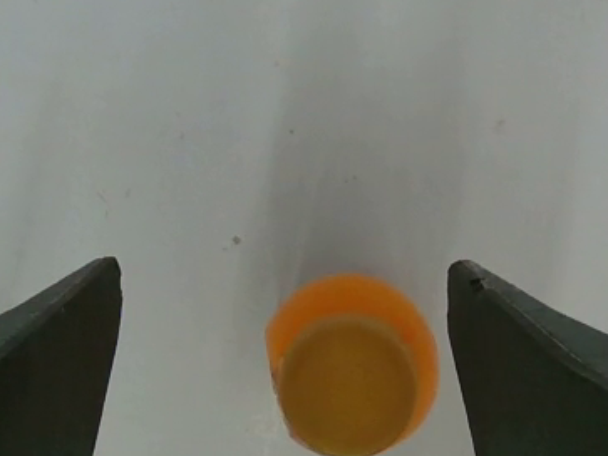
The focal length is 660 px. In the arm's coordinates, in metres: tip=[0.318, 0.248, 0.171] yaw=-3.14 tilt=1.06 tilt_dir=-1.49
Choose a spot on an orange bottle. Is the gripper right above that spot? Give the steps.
Orange bottle: at (352, 347)
Where the gripper would land: (319, 287)
Error right in the image: about 0.014 m
Error up in the image: about -0.018 m
Image right, in the arm's axes = (cos(yaw), sin(yaw)) = (cos(-3.14), sin(-3.14)) = (-1.000, -0.002)
Image up, in the arm's axes = (-sin(yaw), cos(yaw)) = (0.002, -1.000)
Move = error right * image right + error up * image up = 0.014 * (-1.000, -0.002) + (-0.018) * (0.002, -1.000) = (-0.014, 0.018) m
Target = tip + move = (0.318, 0.248) + (-0.014, 0.018) = (0.304, 0.266) m
Length of the move = sqrt((-0.014)^2 + 0.018^2) = 0.023 m
Lined up (within 0.02 m)? 0.023 >= 0.02, so no
